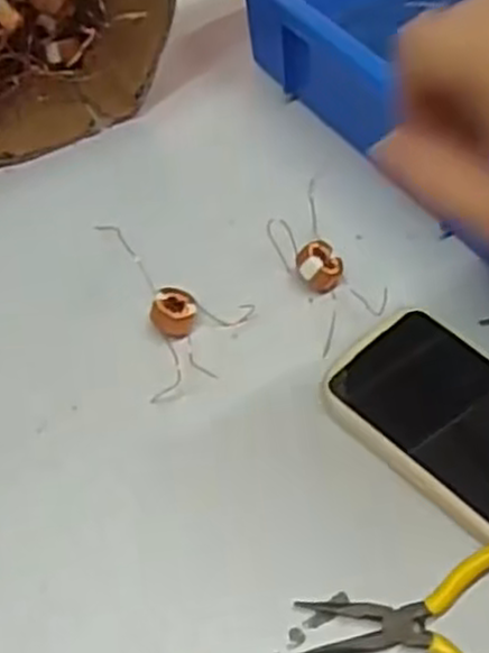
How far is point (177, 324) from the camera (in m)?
0.436
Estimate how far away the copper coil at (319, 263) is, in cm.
45.6
